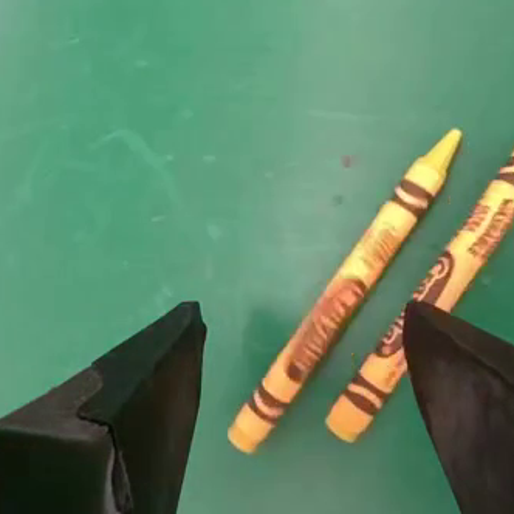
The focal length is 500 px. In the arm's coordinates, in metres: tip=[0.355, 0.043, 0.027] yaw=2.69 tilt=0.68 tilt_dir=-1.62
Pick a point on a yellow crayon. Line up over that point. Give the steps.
Yellow crayon: pixel (415, 191)
Spot straight below the gripper: (315, 332)
Offset right in the image ≈ 0.026 m
Offset up in the image ≈ 0.033 m
Image right, in the arm's axes = (cos(yaw), sin(yaw)) = (cos(2.69), sin(2.69)) = (-0.900, 0.436)
Image up, in the arm's axes = (-sin(yaw), cos(yaw)) = (-0.436, -0.900)
Move = offset right × image right + offset up × image up = 0.026 × (-0.900, 0.436) + 0.033 × (-0.436, -0.900) = (-0.038, -0.018) m
New position = tip + move = (0.355, 0.043) + (-0.038, -0.018) = (0.317, 0.025) m
Length of the move = √((-0.038)² + (-0.018)²) = 0.042 m
Lined up to begin with (within 0.02 m)? 0.042 ≥ 0.02, so no
